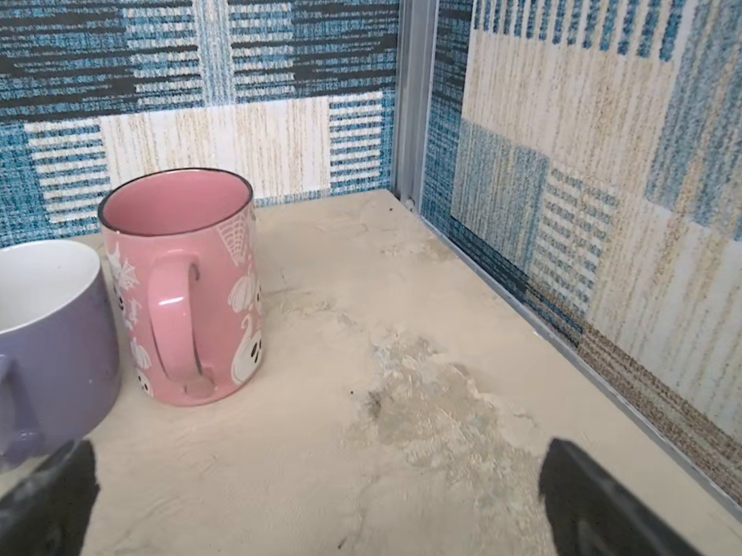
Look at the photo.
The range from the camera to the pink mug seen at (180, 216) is 31 cm.
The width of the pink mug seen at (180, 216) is 8 cm.
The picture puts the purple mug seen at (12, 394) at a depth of 22 cm.
